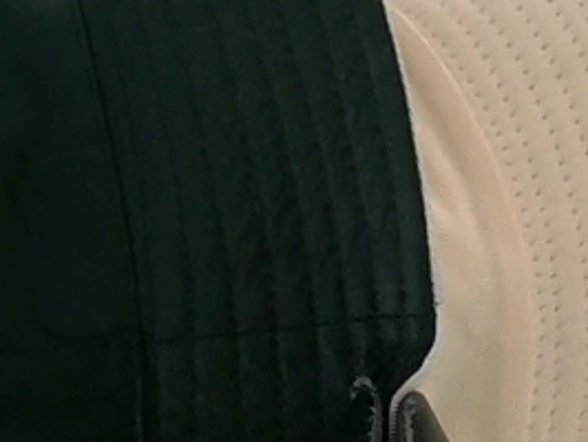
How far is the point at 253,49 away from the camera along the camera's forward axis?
14.5 cm

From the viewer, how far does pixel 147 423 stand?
13.5 centimetres

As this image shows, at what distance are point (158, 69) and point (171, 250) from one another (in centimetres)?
3.0

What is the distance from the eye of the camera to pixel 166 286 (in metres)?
0.138

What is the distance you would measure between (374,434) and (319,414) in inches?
0.73

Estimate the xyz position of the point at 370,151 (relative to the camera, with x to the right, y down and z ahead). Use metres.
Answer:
(0.012, -0.011, 0.141)

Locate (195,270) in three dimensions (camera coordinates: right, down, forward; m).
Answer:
(-0.015, 0.008, 0.139)

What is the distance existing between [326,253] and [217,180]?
0.068 ft

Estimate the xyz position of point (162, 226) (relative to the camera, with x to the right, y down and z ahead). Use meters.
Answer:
(-0.021, 0.001, 0.140)

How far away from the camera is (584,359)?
6.27 inches

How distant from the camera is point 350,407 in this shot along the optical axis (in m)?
0.134

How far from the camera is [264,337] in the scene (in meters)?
0.137

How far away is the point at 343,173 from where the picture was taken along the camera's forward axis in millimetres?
141

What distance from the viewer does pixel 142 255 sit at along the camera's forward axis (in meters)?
0.139

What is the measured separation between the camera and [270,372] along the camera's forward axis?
5.36 inches
